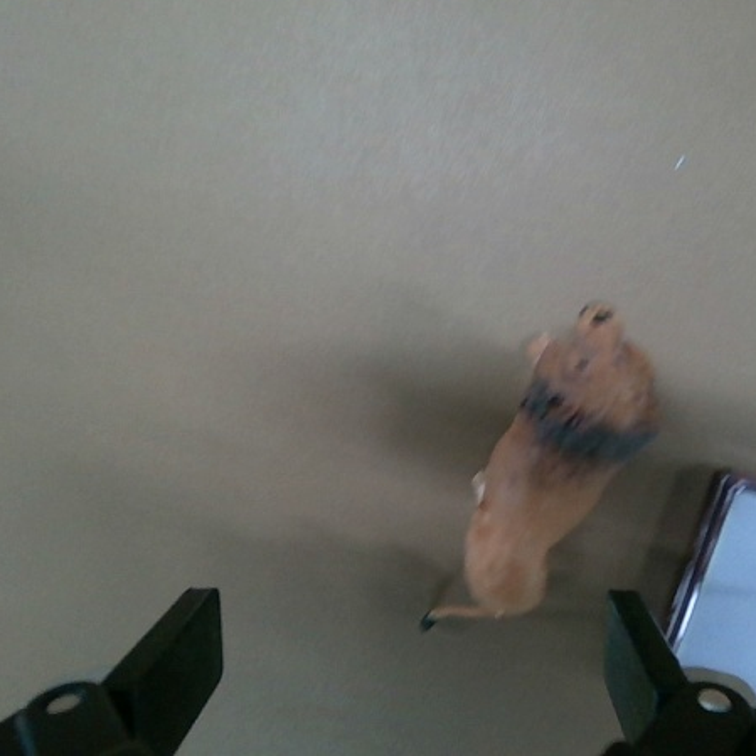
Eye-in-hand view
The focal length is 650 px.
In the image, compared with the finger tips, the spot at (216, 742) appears lower.
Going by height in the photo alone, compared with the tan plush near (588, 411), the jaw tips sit lower.
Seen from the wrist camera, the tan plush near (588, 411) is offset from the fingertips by 4 cm right.
